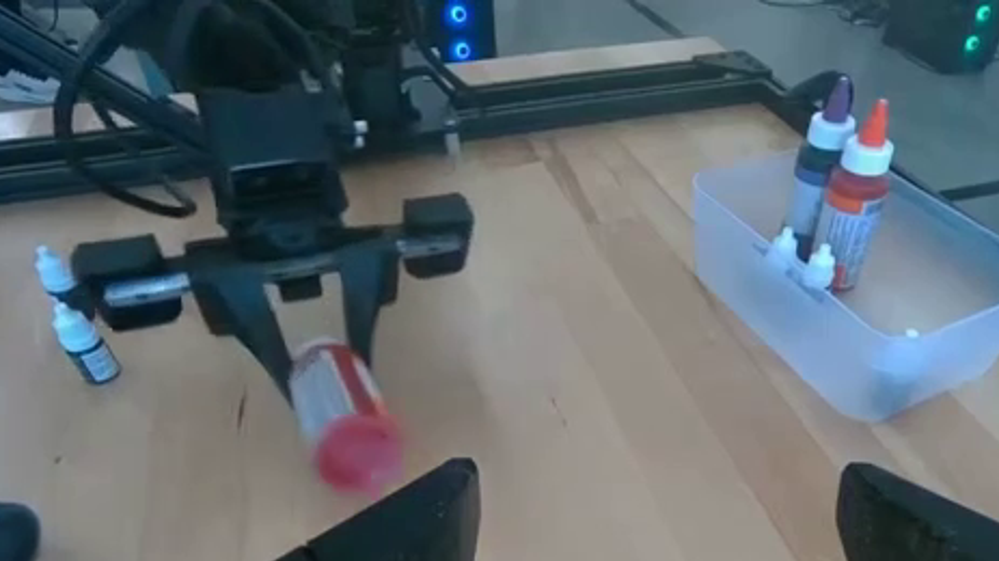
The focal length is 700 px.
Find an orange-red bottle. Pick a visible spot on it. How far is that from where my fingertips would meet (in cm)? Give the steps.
Where the fingertips would meet: at (661, 503), depth ≈ 10.9 cm
Orange-red bottle: at (857, 190), depth ≈ 42.6 cm
Forward = object depth - fingertip depth = 42.6 - 10.9 = 31.7 cm
Right of the fingertips ≈ 15.1 cm
Down from the fingertips ≈ -13.6 cm
Total distance = √(forward² + right² + down²) = √(31.7² + 15.1² + (-13.6)²) = 37.7 cm
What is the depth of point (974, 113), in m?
2.832
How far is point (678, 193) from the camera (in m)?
0.564
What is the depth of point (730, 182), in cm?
45.6
